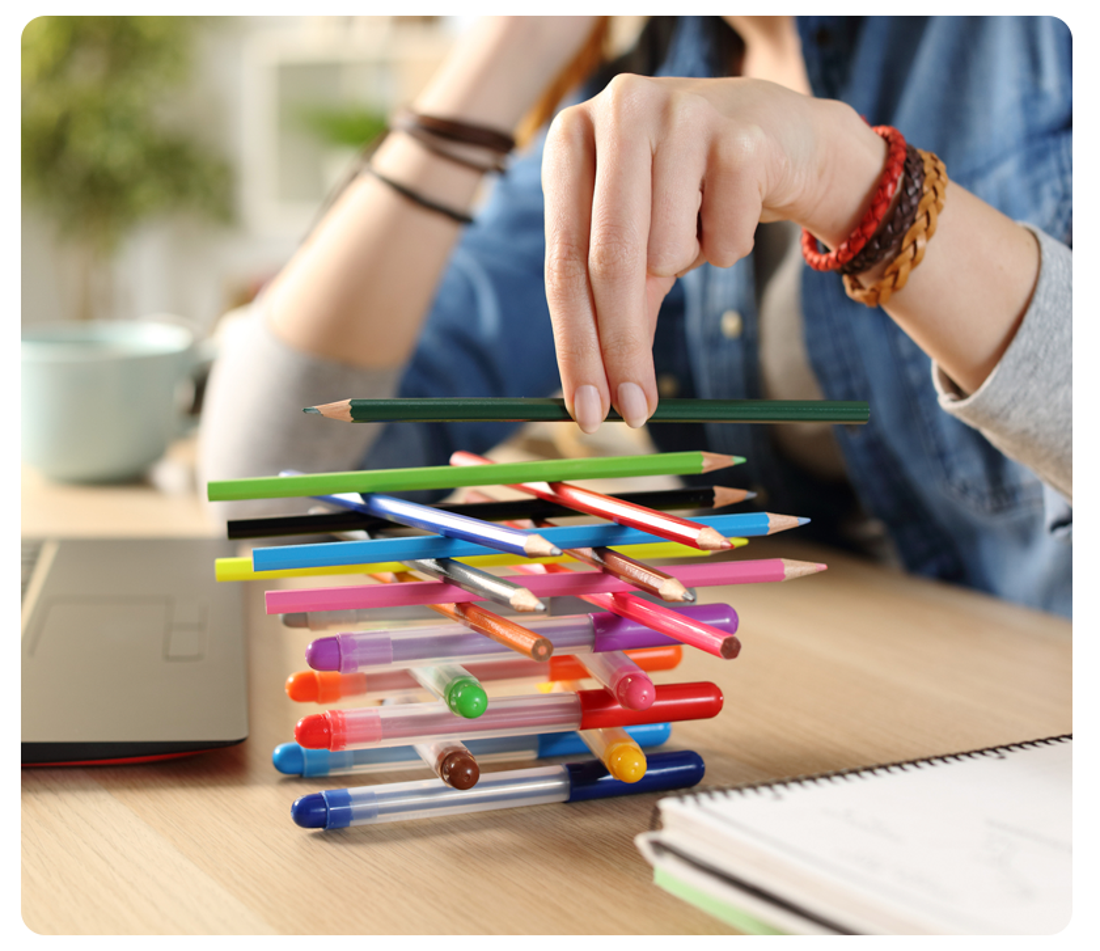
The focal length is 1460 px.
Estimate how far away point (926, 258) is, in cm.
57.4
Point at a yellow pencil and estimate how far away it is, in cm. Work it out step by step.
Position in the image: (481, 562)
Opposite edges: (214, 570), (748, 542)
Size in the image = √((748 − 214)² + (570 − 542)²) = 535 px
True size ≈ 16.5 cm
Depth = focal length × true size ÷ size in the image = 1460 × 16.5 ÷ 535 = 45.0 cm
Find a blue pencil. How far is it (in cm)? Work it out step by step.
Position in the image: (469, 548)
Opposite edges: (253, 559), (807, 520)
Size in the image = √((807 − 253)² + (559 − 520)²) = 555 px
True size ≈ 17.6 cm
Depth = focal length × true size ÷ size in the image = 1460 × 17.6 ÷ 555 = 46.3 cm
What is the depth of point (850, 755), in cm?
54.0
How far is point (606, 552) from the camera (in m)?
0.468
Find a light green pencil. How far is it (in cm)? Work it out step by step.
Position in the image: (466, 476)
Opposite edges: (207, 491), (741, 460)
Size in the image = √((741 − 207)² + (491 − 460)²) = 535 px
True size ≈ 17.3 cm
Depth = focal length × true size ÷ size in the image = 1460 × 17.3 ÷ 535 = 47.2 cm
